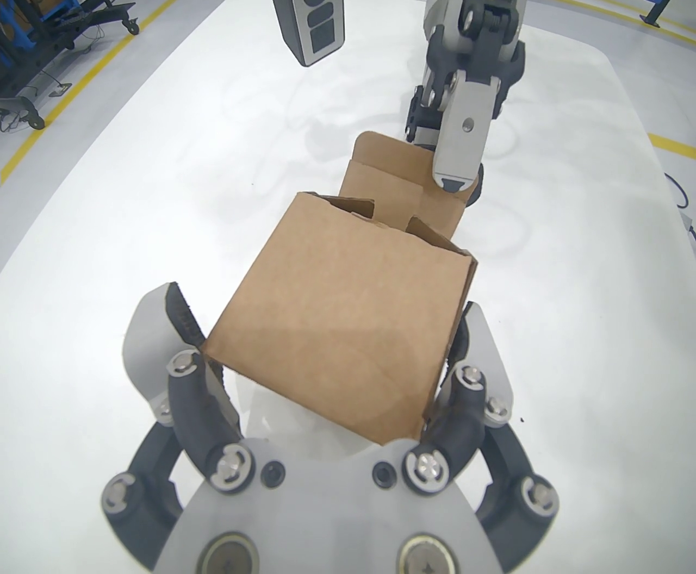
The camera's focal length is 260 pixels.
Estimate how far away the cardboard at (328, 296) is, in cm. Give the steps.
Actual size ≈ 8.1 cm
Edges: (256, 259), (445, 356)
Size in pixels = sqrt((445 - 256)^2 + (356 - 259)^2) = 212 px
Depth = focal length * actual size / size in pixels = 260 * 8.1 / 212 = 9.9 cm
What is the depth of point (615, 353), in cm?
17.2
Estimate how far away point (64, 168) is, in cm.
109.4
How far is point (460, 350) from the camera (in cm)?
9.6
